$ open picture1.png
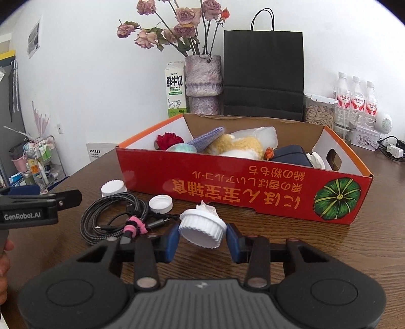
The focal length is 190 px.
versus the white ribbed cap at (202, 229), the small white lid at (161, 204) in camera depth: farther
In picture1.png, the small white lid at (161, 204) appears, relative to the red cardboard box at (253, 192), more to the left.
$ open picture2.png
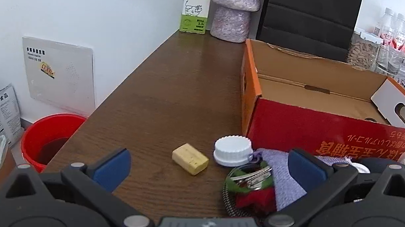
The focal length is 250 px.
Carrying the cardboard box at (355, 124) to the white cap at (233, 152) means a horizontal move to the left in the frame.
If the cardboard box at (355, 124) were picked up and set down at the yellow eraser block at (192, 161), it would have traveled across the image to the left.
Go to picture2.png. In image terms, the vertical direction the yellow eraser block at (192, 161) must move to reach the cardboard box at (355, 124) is up.
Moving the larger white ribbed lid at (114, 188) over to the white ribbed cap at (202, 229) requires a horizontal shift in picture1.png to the right.
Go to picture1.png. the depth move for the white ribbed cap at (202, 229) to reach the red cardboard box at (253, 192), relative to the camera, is farther
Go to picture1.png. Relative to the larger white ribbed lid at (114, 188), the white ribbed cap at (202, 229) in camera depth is closer.
